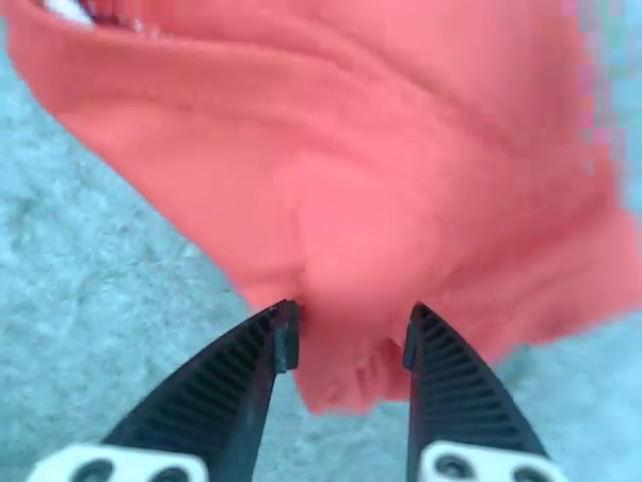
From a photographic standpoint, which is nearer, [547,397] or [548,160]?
[548,160]

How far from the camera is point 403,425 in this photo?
0.187 meters

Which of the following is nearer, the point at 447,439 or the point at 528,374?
the point at 447,439

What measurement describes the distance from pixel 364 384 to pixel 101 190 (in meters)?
0.108

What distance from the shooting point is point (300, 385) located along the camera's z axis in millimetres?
160

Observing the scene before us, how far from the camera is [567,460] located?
0.212m

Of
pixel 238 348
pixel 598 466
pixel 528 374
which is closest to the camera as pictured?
pixel 238 348

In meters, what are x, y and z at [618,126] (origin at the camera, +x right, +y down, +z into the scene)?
(0.099, -0.040, 0.156)

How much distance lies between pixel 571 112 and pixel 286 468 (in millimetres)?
168

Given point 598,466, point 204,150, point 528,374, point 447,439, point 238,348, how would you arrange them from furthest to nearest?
1. point 598,466
2. point 528,374
3. point 204,150
4. point 238,348
5. point 447,439

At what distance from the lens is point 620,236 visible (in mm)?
156

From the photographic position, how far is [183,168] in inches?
5.14

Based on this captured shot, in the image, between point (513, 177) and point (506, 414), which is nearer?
point (506, 414)

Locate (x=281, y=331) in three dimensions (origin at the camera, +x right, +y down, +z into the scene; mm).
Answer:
(-13, 23, 116)

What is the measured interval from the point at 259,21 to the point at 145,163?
0.050 m

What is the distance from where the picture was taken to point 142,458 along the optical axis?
71mm

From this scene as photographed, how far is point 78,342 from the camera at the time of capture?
5.95 inches

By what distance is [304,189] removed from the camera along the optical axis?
140 mm

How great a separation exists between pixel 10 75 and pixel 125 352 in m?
0.091

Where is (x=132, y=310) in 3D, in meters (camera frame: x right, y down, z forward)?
(-0.066, 0.023, 0.151)

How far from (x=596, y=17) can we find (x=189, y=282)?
0.157m

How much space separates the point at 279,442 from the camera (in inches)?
7.04

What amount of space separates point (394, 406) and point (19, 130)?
0.523 ft
